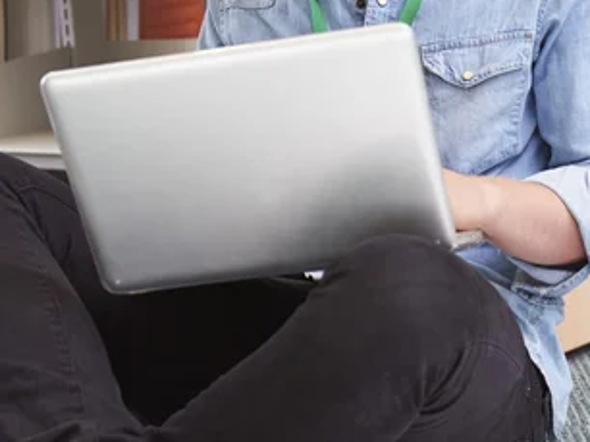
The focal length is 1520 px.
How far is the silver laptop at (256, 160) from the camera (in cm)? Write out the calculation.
Endpoints: (71, 188), (435, 136)
Physical size ≈ 24.3 cm
Apparent size = √((435 - 71)² + (188 - 136)²) = 368 px
Depth = focal length × physical size / apparent size = 1520 × 24.3 / 368 = 100.4 cm
